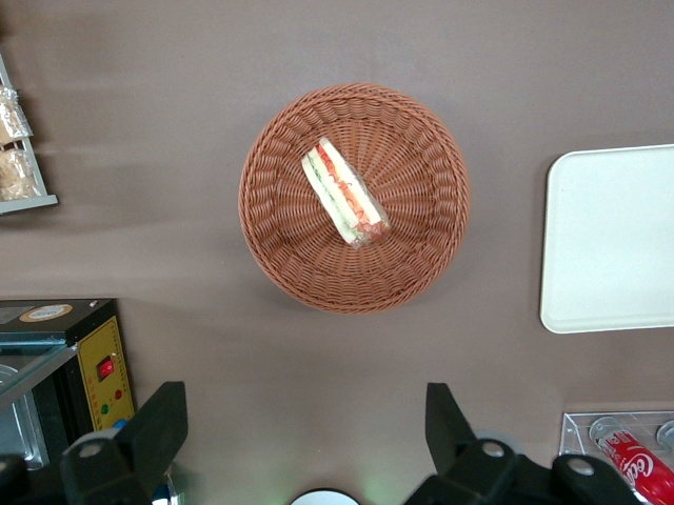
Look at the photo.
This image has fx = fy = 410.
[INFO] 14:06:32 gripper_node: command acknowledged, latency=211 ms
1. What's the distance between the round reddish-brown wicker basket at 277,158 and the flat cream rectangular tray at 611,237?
approximately 48.2 cm
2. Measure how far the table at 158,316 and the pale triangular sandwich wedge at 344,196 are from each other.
approximately 36.3 cm
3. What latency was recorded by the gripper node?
211 ms
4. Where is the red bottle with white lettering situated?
The red bottle is lying in a clear container.
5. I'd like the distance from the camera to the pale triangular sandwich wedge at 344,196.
approximately 47.0 cm
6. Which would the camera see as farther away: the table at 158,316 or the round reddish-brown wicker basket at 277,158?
the table
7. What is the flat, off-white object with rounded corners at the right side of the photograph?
A rectangular tray.
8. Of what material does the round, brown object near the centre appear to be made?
It appears to be made of woven wicker.
